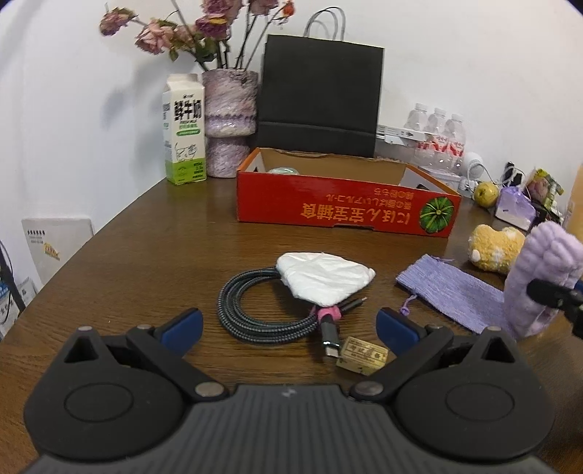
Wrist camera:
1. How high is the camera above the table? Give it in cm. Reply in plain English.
It's 15.5 centimetres up.
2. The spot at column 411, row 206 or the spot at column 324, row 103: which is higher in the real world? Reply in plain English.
The spot at column 324, row 103 is higher.
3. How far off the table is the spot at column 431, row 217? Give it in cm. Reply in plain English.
It's 3.1 centimetres up.
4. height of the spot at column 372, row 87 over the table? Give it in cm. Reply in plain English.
It's 22.7 centimetres up.
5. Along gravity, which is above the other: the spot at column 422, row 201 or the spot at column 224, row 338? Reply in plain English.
It's the spot at column 422, row 201.
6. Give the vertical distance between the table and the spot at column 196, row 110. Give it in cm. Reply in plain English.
Its height is 15.4 centimetres.
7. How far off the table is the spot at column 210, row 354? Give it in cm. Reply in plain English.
It's 0.0 centimetres up.
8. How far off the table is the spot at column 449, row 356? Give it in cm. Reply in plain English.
Its height is 8.6 centimetres.
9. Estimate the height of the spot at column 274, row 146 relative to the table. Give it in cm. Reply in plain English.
It's 7.4 centimetres up.
